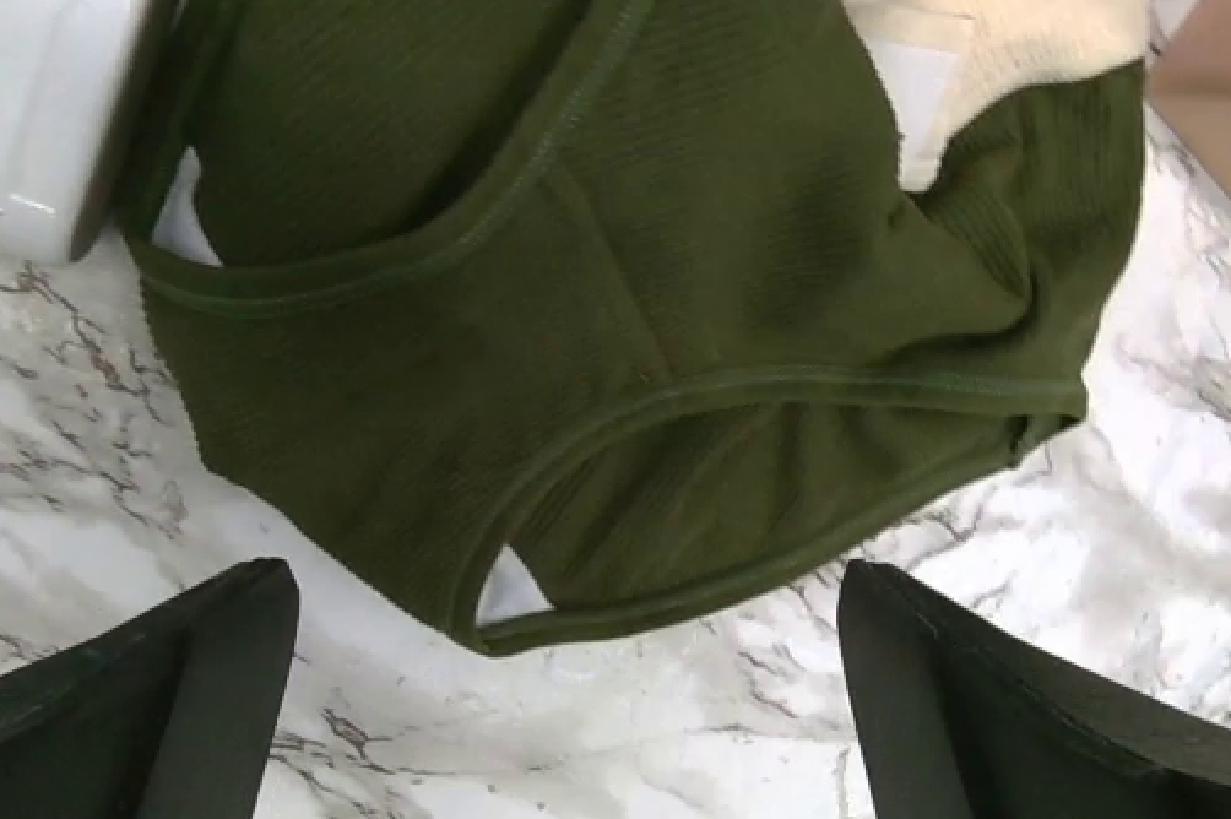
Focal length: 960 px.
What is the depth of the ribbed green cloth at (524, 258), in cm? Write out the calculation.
True size: about 20.5 cm
Endpoints: (138, 258), (1124, 258)
Size in pixels = 1124 - 138 = 986 px
Depth = focal length * true size / size in pixels = 960 * 20.5 / 986 = 20.0 cm
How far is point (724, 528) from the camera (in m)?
0.230
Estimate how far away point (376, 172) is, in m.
0.156
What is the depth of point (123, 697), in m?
0.096
